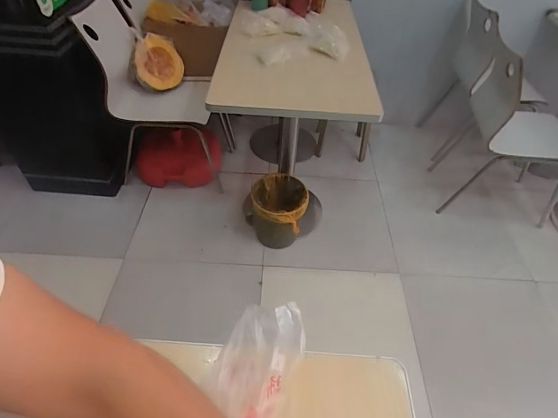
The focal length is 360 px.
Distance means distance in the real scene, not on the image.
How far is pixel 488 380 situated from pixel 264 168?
1388 mm

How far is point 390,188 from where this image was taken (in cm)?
194.2

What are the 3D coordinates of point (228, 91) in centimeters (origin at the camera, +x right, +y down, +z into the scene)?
(-23.5, -55.3, 170.6)

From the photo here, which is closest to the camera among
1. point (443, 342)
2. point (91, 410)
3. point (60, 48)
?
point (91, 410)

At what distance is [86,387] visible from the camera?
0.272 meters

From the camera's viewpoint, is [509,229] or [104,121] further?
[509,229]

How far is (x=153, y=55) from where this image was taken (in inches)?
64.75

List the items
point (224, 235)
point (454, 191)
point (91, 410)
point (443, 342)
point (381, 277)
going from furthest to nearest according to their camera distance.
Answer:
1. point (454, 191)
2. point (224, 235)
3. point (381, 277)
4. point (443, 342)
5. point (91, 410)

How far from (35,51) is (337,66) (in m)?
1.058

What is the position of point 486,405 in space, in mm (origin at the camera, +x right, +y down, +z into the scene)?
(715, 680, 1254)

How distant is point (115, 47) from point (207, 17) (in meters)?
0.466

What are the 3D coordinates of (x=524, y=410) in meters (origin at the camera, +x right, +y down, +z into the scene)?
(0.843, 0.695, 1.251)

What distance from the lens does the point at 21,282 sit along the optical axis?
0.876 feet

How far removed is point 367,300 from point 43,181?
1.586 m

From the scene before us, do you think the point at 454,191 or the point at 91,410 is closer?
the point at 91,410

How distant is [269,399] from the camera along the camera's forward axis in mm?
481

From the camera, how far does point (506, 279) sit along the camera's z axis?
1.588m

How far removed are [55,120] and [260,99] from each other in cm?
86.6

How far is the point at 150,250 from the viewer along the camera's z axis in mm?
1607

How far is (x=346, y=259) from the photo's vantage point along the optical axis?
1630 mm

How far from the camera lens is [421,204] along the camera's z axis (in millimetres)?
1868

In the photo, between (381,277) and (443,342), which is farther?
(381,277)

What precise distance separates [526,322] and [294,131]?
1206 millimetres
